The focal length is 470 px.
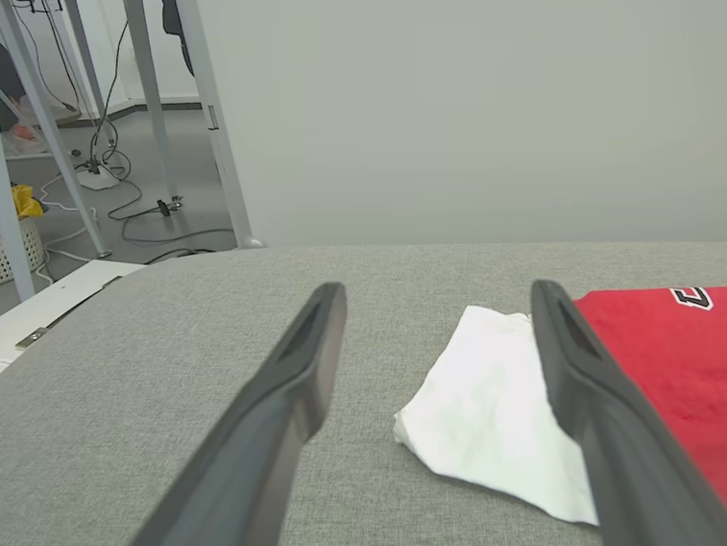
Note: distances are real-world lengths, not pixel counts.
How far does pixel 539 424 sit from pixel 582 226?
19.46 inches

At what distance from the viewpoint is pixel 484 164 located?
2.126 ft

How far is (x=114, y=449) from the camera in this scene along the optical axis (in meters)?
0.29

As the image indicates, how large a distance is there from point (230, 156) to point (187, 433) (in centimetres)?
52.3

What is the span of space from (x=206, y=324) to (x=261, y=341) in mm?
61

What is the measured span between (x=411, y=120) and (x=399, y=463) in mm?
502

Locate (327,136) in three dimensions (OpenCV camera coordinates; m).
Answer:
(-0.049, -0.197, 0.677)

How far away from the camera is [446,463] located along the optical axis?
238 mm

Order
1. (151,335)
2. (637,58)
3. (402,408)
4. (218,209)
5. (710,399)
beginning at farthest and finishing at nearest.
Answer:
(218,209)
(637,58)
(151,335)
(402,408)
(710,399)

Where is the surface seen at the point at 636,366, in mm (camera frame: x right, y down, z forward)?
(156, 54, 251)

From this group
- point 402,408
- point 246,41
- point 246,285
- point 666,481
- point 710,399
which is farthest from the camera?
point 246,41

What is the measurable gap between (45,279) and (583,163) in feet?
4.36

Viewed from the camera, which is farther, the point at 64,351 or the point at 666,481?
the point at 64,351

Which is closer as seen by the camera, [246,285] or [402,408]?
[402,408]

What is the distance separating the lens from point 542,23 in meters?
0.54

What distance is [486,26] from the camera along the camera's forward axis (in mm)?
557

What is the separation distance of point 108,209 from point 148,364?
1567 millimetres

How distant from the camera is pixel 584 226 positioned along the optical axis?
26.02 inches

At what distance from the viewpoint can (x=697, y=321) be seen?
0.862 ft

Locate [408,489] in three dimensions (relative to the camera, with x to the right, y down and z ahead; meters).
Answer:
(0.023, 0.109, 0.236)

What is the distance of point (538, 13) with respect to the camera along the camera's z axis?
1.757 feet

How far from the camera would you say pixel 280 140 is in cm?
69.8

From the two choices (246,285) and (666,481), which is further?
(246,285)
